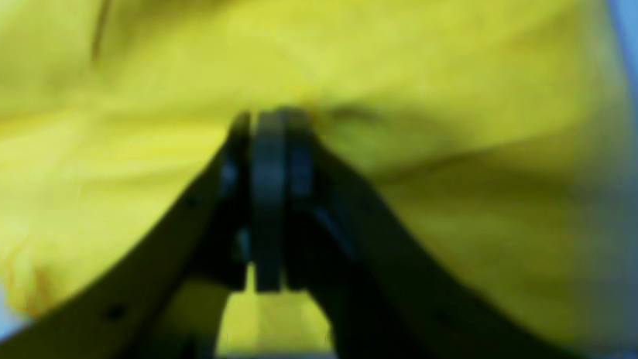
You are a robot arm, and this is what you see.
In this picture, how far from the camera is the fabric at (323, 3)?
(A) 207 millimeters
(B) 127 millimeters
(B)
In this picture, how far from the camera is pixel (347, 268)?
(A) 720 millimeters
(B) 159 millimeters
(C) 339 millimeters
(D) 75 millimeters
(D)
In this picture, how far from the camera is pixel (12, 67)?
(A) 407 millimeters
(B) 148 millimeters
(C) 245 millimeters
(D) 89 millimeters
(B)
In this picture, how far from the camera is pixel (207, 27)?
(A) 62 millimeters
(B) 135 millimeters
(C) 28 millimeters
(B)
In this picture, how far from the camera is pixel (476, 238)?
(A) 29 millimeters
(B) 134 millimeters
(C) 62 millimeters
(B)
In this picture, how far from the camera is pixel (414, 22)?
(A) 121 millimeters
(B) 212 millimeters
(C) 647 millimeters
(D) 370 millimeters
(A)
